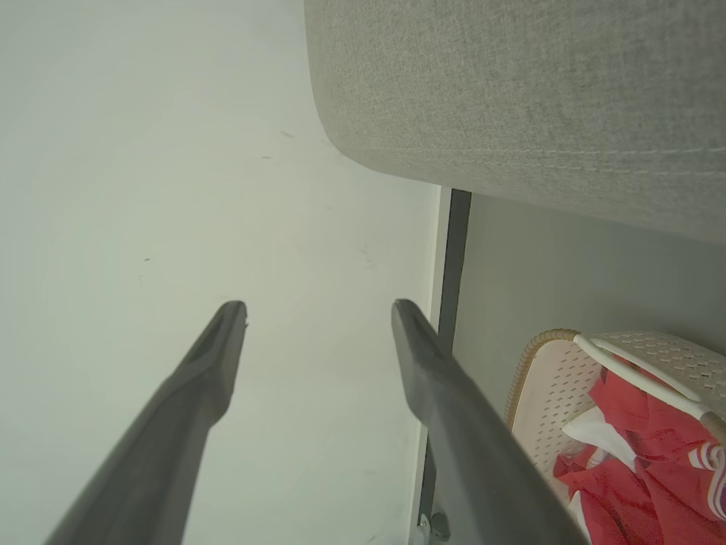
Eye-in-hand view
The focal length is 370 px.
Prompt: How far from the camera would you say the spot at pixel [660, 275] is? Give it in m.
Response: 0.418 m

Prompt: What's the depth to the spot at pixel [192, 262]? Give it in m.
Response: 0.602 m

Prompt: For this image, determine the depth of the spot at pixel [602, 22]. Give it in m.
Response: 0.111 m

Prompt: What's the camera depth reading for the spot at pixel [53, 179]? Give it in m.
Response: 0.500 m

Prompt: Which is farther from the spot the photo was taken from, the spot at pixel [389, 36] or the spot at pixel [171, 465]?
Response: The spot at pixel [389, 36]

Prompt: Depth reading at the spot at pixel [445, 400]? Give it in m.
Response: 0.078 m

